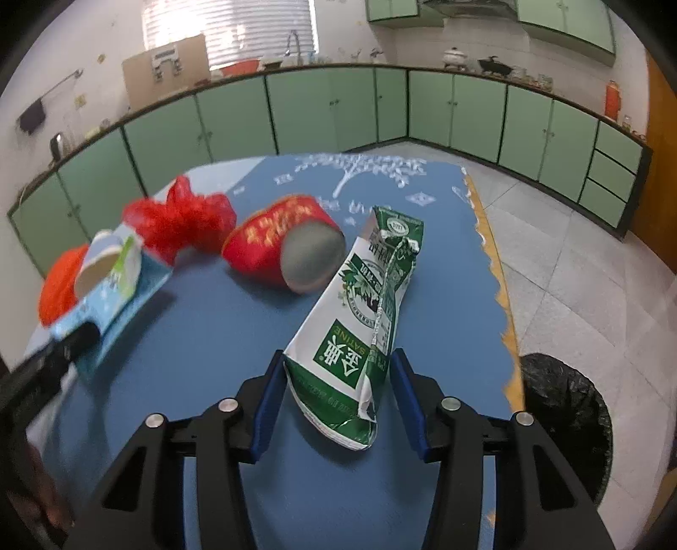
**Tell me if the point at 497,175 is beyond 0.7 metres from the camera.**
yes

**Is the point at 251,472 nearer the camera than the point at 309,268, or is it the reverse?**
point at 251,472

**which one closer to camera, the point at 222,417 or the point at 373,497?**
point at 222,417

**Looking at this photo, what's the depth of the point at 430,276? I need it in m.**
0.186

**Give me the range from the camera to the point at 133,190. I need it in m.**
1.032

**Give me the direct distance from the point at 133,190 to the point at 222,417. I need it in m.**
1.589

